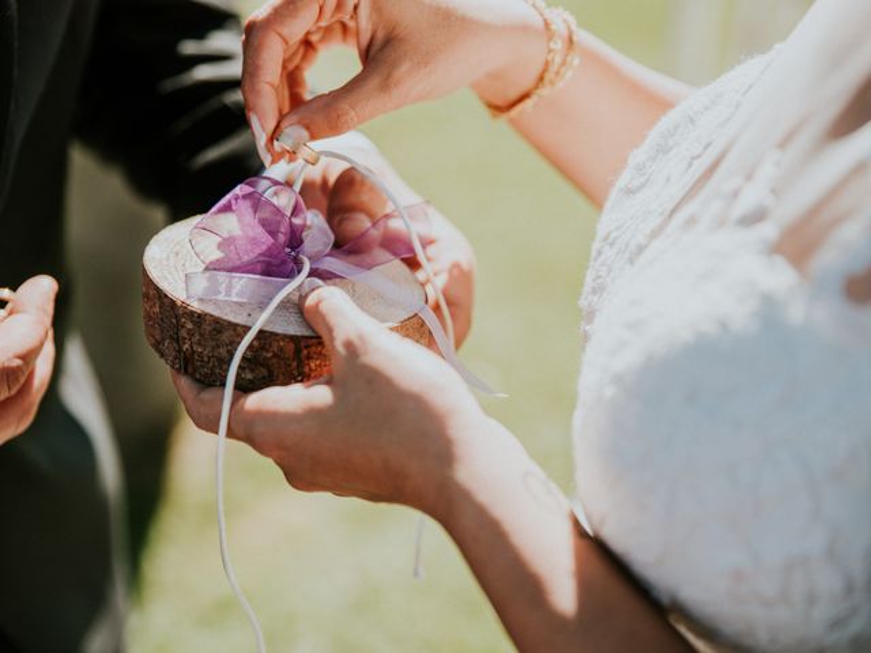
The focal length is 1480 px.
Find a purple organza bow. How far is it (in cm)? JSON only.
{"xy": [291, 234], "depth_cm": 66.3}
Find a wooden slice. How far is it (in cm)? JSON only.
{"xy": [229, 321], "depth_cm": 61.3}
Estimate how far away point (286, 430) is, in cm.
57.8
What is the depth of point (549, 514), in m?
0.554
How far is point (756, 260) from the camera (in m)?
0.512
